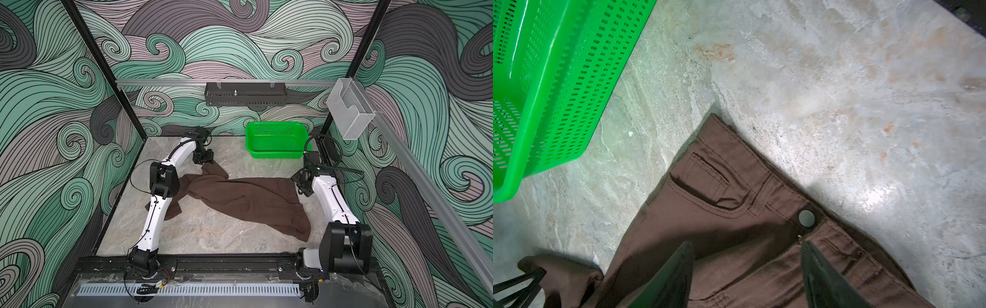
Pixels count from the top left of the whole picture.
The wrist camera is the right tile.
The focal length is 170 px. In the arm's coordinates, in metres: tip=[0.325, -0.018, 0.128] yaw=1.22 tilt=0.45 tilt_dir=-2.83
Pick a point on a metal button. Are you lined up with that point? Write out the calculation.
Metal button: at (806, 218)
Spot straight below the gripper: (771, 187)
Error right in the image ≈ 0.039 m
Error up in the image ≈ -0.030 m
Image right, in the arm's axes = (cos(yaw), sin(yaw)) = (cos(1.22), sin(1.22)) = (0.344, 0.939)
Image up, in the arm's axes = (-sin(yaw), cos(yaw)) = (-0.939, 0.344)
Move = error right × image right + error up × image up = 0.039 × (0.344, 0.939) + (-0.030) × (-0.939, 0.344) = (0.042, 0.026) m
Goal = tip + move = (0.325, -0.018) + (0.042, 0.026) = (0.367, 0.008) m
Length of the move = √(0.042² + 0.026²) = 0.049 m
Lined up (within 0.02 m)? 0.049 ≥ 0.02, so no
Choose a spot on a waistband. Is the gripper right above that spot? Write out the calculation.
Waistband: at (741, 149)
Spot straight below the gripper: (771, 187)
Error right in the image ≈ -0.038 m
Error up in the image ≈ 0.039 m
Image right, in the arm's axes = (cos(yaw), sin(yaw)) = (cos(1.22), sin(1.22)) = (0.344, 0.939)
Image up, in the arm's axes = (-sin(yaw), cos(yaw)) = (-0.939, 0.344)
Move = error right × image right + error up × image up = -0.038 × (0.344, 0.939) + 0.039 × (-0.939, 0.344) = (-0.050, -0.022) m
Goal = tip + move = (0.325, -0.018) + (-0.050, -0.022) = (0.275, -0.040) m
Length of the move = √((-0.050)² + (-0.022)²) = 0.055 m
Lined up (within 0.02 m)? 0.055 ≥ 0.02, so no
